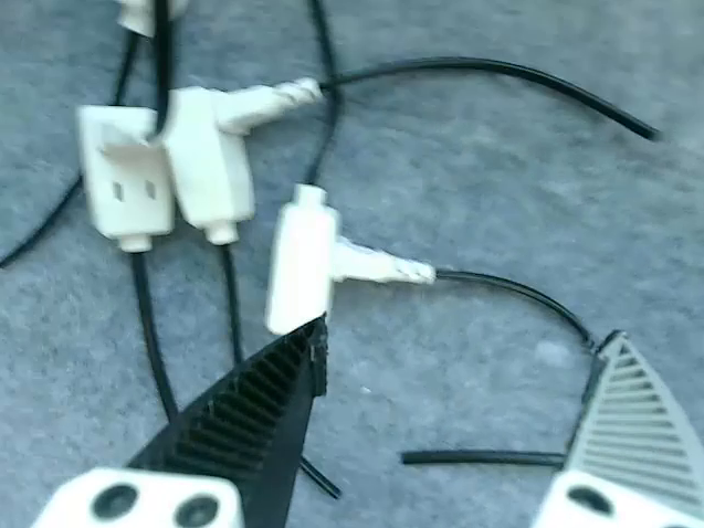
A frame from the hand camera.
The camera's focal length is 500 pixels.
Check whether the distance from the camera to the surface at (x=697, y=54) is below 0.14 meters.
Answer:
No.
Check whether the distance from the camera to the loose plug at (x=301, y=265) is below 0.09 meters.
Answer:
No.
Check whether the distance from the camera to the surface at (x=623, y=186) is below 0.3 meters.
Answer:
Yes.
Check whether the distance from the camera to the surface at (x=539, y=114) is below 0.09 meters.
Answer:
No.
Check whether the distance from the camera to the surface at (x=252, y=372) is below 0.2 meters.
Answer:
Yes.
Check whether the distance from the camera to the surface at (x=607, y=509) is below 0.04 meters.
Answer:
No.
